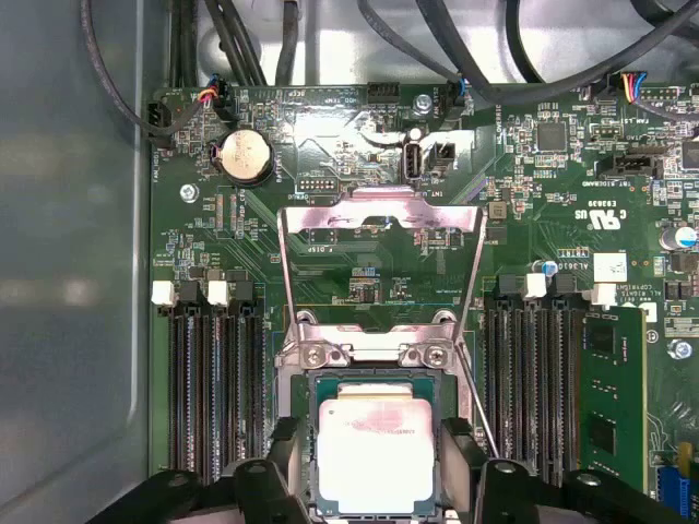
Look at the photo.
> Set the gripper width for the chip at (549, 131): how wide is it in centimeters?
1.1
